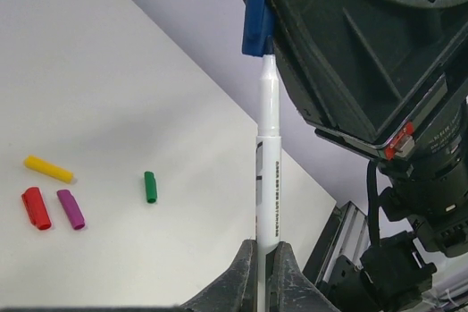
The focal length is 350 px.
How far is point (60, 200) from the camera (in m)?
0.34
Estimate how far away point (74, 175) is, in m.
0.37
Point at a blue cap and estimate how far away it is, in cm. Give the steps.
Position in the image: (257, 24)
Edges: (243, 24), (273, 25)
Size in the image = √((273 − 243)² + (25 − 24)²) = 30 px
Physical size ≈ 1.1 cm
Depth = focal length × physical size ÷ size in the image = 350 × 1.1 ÷ 30 = 12.8 cm
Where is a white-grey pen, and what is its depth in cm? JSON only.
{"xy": [268, 154], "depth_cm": 13.4}
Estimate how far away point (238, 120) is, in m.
0.67
